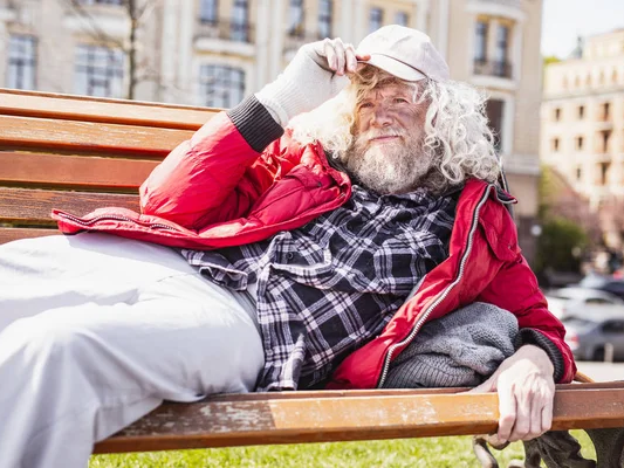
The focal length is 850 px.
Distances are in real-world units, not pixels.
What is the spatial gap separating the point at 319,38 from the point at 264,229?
1101 inches

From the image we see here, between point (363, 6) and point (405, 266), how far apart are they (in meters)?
28.3

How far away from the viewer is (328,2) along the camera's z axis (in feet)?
96.3

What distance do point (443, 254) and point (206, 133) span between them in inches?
31.6

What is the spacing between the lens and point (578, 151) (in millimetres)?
68199

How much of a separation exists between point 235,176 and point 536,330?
99 centimetres

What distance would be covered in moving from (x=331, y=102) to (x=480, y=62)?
99.9 feet

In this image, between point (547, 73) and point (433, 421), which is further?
point (547, 73)

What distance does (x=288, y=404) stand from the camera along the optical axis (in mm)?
1940

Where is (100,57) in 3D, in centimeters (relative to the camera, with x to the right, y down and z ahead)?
(-640, -532, 2576)

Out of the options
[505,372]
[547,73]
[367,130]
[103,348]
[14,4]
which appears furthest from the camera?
[547,73]

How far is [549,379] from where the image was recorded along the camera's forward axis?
2.26 metres

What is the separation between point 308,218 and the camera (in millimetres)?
2576

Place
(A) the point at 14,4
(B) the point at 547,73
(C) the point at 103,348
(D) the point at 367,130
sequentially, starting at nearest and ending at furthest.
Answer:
(C) the point at 103,348
(D) the point at 367,130
(A) the point at 14,4
(B) the point at 547,73

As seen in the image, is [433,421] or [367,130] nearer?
[433,421]

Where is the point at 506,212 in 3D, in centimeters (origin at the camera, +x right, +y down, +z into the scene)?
(62, -7, 272)

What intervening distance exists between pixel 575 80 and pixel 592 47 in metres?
6.98

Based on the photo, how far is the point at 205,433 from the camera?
183 centimetres

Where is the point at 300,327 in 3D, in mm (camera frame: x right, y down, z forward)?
(-33, 260, 2381)

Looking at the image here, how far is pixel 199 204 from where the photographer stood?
248 centimetres

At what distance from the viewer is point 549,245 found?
137 feet

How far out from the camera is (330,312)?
241 centimetres
